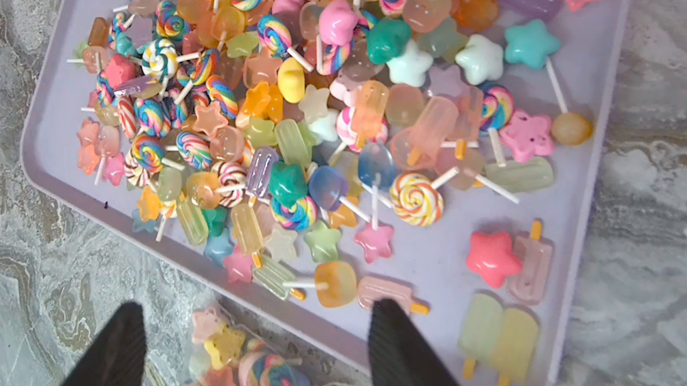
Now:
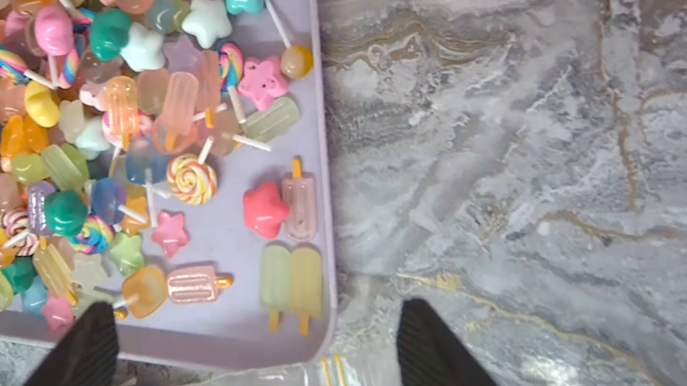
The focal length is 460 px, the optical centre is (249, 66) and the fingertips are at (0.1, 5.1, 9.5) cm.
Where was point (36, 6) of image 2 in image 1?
out of view
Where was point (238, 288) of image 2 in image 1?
[434, 320]
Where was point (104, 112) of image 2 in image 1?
[347, 108]
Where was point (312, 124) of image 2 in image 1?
[569, 194]
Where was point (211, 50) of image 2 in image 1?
[478, 88]
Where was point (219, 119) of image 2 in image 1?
[467, 154]
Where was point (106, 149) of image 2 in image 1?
[331, 141]
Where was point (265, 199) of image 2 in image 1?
[500, 248]
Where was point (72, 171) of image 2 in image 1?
[302, 149]
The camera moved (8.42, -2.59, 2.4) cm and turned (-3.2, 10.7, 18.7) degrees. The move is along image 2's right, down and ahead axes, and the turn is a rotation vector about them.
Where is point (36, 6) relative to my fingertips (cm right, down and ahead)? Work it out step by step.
In image 1: out of view, so can't triangulate
Depth by eye ≈ 22.4 cm
Right of the camera ≈ -10.4 cm
Down from the camera ≈ -2.7 cm
From the fingertips = (right, down, depth) − fingertips = (-10.4, -2.7, 22.4) − (0.1, 5.1, 9.5) = (-10.5, -7.8, 12.9) cm
Would the fingertips close on that exact spot? no
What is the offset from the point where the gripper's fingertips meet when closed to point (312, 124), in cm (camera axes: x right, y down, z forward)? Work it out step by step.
In image 1: (569, 194)
Lens distortion: small
Corrected for the turn = (569, 194) rotated by (3.2, -10.7, -18.7) degrees = (471, 72)
Parallax in x = 471 − 312 = 159 px
Pixels from centre = 471 − 249 = 222 px
Depth = (focal length × move right − pixels from centre × move ahead) ÷ parallax = (460 × 8.42 − 222 × 2.4) ÷ 159 = (3873.2 − 532.8) ÷ 159 = 3340.4 ÷ 159 = 21.0 cm
Right of the camera = (x − centre x) × depth ÷ focal length = (312 − 249) × 21.0 ÷ 460 = 2.9 cm
Down from the camera = (y − centre y) × depth ÷ focal length = (124 − 66) × 21.0 ÷ 460 = 2.6 cm
From the fingertips = (right, down, depth) − fingertips = (2.9, 2.6, 21.0) − (0.1, 5.1, 9.5) = (2.8, -2.5, 11.5) cm
Would the fingertips close on that exact spot? no
